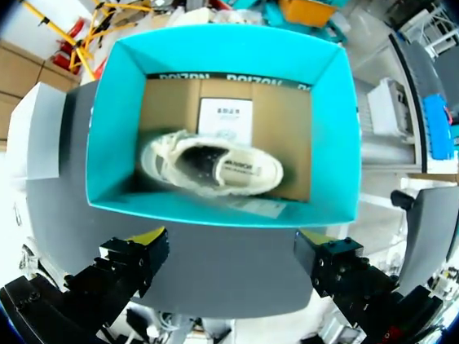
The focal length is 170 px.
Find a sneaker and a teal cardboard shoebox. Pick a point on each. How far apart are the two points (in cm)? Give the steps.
Sneaker: at (208, 165), depth ≈ 26.9 cm
Teal cardboard shoebox: at (312, 63), depth ≈ 25.0 cm
Offset across the image ≈ 26.6 cm
Depth offset = 26.9 − 25.0 = 1.9 cm
Straight-line distance = √(offset across the image² + depth offset²) = √(26.6² + 1.9²) = 26.7 cm
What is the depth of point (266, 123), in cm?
34.4
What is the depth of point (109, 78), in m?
0.207
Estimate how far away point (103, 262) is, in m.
0.055
